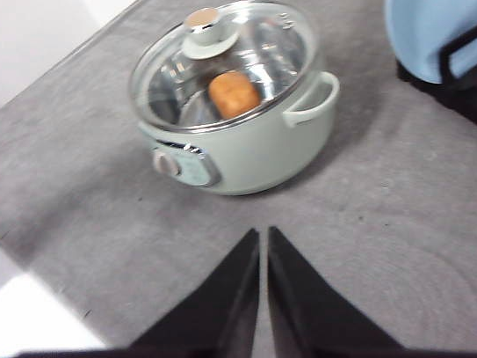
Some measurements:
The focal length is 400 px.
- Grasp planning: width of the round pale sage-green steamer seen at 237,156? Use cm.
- Around 21.4 centimetres across.
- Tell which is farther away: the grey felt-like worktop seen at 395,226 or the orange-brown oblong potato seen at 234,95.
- The orange-brown oblong potato, I'd say.
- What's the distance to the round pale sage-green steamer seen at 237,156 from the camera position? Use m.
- The round pale sage-green steamer seen at 237,156 sits about 0.426 metres away.
